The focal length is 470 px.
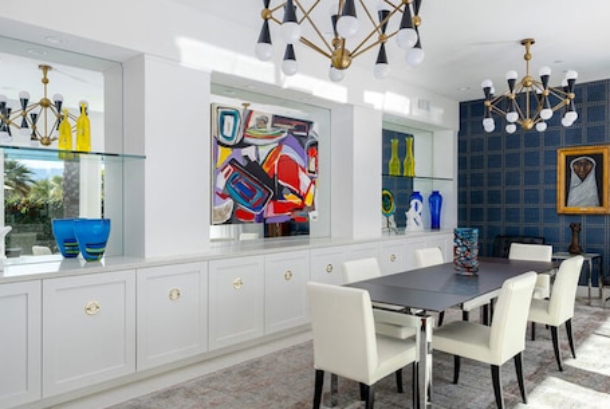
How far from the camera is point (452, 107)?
7.45 metres

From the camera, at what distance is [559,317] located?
11.6ft

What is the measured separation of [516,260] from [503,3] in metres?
2.40

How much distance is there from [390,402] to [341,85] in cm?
349

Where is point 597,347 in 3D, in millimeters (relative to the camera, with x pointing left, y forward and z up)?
(-2603, 4025, -1278)

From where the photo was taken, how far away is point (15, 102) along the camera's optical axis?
352cm

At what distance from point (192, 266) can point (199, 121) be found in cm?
124

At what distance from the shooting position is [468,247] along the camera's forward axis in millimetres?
3637

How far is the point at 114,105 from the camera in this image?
4058mm

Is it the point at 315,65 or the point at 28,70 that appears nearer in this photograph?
the point at 28,70

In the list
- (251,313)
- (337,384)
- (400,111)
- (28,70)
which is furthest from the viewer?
(400,111)

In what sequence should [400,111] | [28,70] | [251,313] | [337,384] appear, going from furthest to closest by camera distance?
1. [400,111]
2. [251,313]
3. [28,70]
4. [337,384]

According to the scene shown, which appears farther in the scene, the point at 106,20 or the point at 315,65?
the point at 315,65

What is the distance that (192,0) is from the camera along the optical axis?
3.91 metres

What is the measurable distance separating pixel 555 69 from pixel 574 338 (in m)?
3.31

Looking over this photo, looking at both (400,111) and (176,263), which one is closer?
(176,263)

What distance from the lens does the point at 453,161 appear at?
7.57 metres

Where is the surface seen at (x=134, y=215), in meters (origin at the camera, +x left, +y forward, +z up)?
(1.37, 3.95, -0.09)

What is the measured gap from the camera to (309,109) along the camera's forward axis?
222 inches

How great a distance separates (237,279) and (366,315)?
6.56 ft

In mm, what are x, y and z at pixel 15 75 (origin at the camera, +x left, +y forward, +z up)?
(2066, 3563, 922)

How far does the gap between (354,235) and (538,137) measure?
3380mm

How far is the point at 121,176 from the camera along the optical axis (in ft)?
13.4
